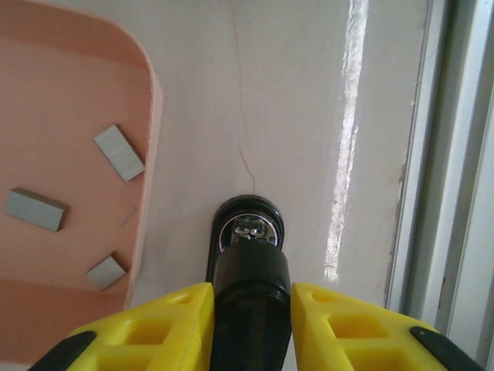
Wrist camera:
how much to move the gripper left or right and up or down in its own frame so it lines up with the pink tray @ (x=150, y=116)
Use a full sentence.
Move the gripper 4.6 cm to the left and 4.1 cm up.
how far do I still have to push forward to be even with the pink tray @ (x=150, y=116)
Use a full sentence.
Ignoring sideways offset, the pink tray @ (x=150, y=116) is ahead of the fingertips along the gripper's pointing direction by 6.7 cm.
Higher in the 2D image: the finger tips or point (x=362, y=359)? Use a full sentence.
The finger tips are higher in the 2D image.
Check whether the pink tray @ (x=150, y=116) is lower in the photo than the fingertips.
No.
